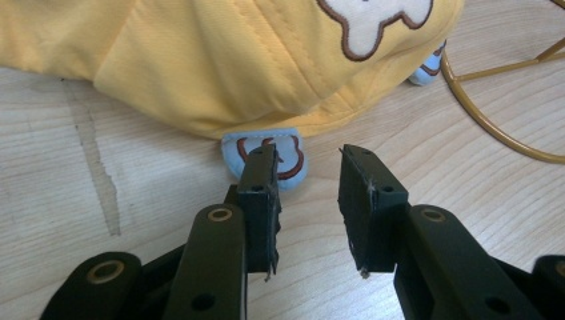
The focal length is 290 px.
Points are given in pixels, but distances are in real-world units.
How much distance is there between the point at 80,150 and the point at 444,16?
18.2 cm

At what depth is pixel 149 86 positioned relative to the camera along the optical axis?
0.117 meters

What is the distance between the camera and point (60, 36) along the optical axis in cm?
10.6

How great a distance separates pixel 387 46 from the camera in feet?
0.347

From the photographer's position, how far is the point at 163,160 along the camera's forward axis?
0.154 meters

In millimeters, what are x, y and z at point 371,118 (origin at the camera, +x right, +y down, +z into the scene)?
(55, -26, 181)

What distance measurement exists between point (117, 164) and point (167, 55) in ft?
0.235

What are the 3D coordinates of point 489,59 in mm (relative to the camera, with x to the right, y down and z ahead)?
(152, -74, 211)

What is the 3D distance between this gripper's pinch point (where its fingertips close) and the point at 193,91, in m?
0.049

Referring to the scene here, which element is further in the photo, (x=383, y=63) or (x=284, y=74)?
(x=383, y=63)

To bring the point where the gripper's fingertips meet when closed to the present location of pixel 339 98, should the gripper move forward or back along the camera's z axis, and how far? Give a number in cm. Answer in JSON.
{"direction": "forward", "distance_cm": 4.6}

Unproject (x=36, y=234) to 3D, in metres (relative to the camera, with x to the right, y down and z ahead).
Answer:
(-0.115, 0.034, 0.134)

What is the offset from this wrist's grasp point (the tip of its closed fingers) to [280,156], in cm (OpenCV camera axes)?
(-0.6, 0.3, 3.8)

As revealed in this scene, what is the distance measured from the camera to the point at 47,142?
14.8 centimetres

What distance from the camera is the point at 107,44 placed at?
0.108m

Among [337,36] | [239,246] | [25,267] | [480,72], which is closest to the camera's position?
[239,246]

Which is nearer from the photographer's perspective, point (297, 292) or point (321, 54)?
point (321, 54)

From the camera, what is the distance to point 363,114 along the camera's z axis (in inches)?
7.11

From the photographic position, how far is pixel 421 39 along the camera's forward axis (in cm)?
12.0

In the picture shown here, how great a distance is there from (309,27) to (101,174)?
12.4cm

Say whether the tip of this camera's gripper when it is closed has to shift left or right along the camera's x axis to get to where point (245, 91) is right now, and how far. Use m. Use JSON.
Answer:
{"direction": "left", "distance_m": 0.019}

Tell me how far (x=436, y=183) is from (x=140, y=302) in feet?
0.549

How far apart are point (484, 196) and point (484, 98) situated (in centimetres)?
7.2

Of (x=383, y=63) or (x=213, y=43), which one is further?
(x=383, y=63)

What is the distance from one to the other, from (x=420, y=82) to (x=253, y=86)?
12.5 cm

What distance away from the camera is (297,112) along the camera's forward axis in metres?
0.118

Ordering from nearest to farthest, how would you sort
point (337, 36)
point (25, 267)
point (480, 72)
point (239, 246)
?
point (239, 246)
point (337, 36)
point (25, 267)
point (480, 72)
